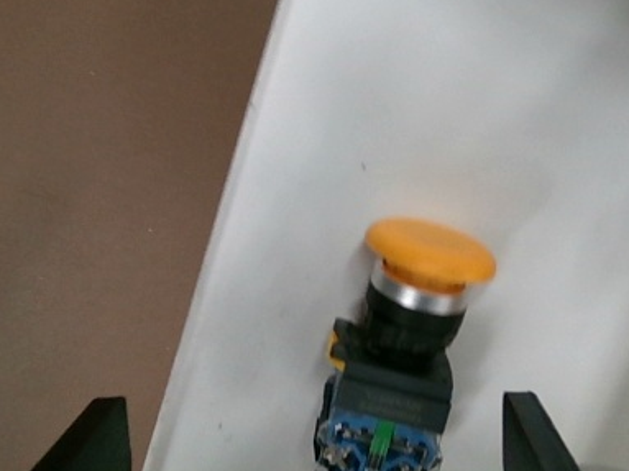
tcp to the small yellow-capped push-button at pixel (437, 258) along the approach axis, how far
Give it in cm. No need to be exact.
3 cm from the fingertips.
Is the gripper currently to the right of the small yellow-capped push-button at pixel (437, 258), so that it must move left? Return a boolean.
false
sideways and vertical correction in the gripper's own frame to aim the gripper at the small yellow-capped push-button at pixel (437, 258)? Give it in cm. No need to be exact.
Move the gripper 3 cm to the right and 3 cm up.
